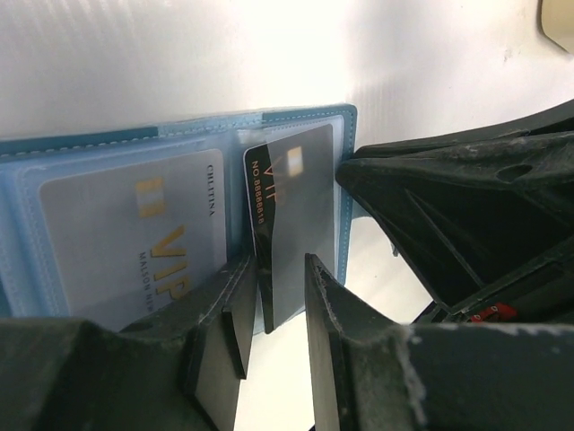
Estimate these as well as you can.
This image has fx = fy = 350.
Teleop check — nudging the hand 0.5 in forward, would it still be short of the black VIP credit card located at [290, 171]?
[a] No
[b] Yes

[b]

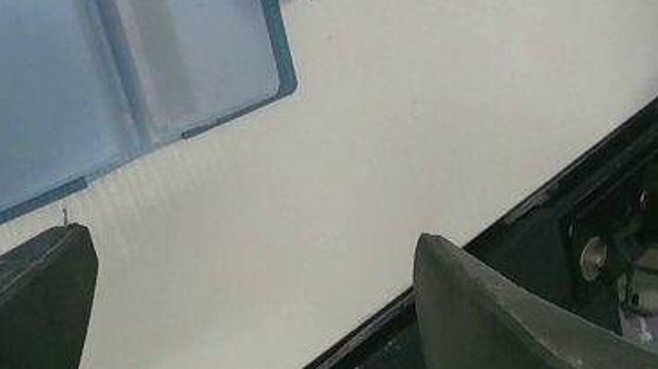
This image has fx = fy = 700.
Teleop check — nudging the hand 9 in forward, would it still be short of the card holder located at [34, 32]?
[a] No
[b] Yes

[a]

